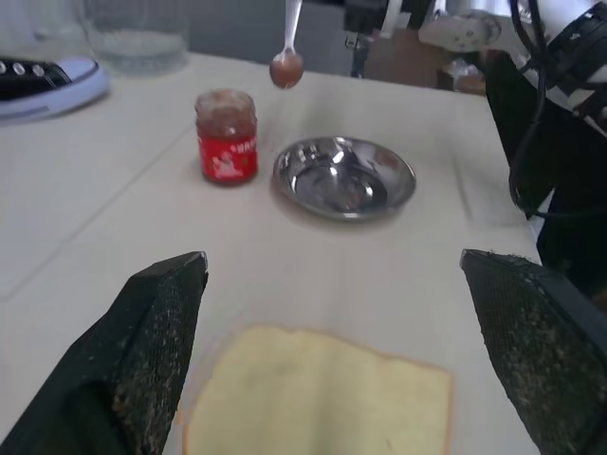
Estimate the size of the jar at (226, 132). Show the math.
True span ≈ 8.8 cm
Opposite edges: (224, 89), (230, 183)
Span in the image = sqrt((230 - 224)^2 + (183 - 89)^2) = 94 px
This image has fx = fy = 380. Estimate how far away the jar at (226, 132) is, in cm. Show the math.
Depth = focal length * true span / span in the image = 380 * 8.8 / 94 = 35.6 cm
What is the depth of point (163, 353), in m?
0.07
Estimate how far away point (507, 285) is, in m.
0.08
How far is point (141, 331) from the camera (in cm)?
6.3
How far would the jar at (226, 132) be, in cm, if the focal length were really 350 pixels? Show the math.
Depth = focal length * true span / span in the image = 350 * 8.8 / 94 = 32.8 cm
